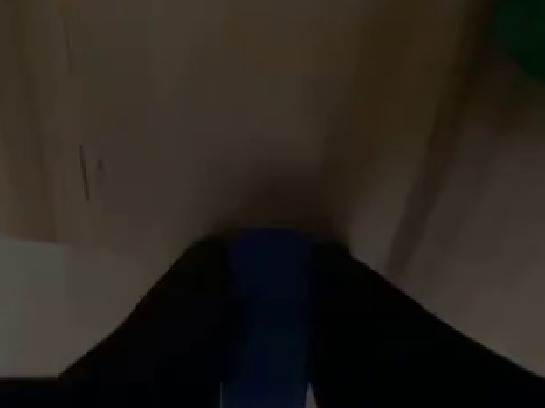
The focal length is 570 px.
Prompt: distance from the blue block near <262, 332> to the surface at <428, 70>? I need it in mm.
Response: Somewhere around 49 millimeters.

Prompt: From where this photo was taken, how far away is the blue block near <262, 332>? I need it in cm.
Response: I'd estimate 9.5 centimeters.

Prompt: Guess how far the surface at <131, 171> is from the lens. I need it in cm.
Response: 8.8 centimeters, roughly.

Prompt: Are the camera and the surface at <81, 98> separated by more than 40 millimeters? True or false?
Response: true

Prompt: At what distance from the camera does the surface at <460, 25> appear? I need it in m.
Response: The surface at <460, 25> sits about 0.072 meters away.

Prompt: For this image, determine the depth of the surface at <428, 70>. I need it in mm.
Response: Close to 76 millimeters.

